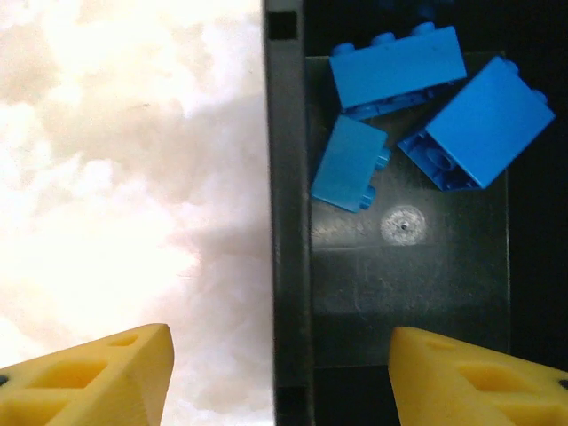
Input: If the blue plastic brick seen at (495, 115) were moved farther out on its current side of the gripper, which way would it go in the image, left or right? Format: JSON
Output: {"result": "right"}
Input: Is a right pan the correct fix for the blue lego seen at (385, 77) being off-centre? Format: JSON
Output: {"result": "yes"}
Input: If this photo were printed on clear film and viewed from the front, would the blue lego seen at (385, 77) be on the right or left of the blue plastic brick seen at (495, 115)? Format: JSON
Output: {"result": "left"}
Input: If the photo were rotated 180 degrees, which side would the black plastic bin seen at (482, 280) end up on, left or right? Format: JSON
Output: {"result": "left"}
